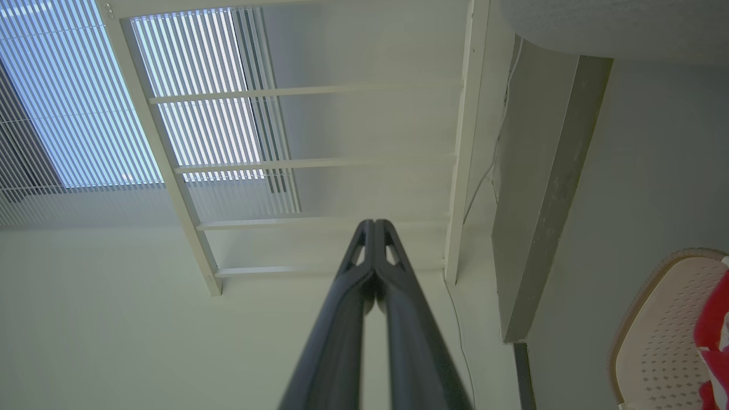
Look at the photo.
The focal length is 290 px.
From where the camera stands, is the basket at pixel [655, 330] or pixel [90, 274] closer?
the basket at pixel [655, 330]
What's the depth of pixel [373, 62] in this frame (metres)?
0.888 m
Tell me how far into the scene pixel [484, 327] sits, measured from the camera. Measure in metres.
0.954 m
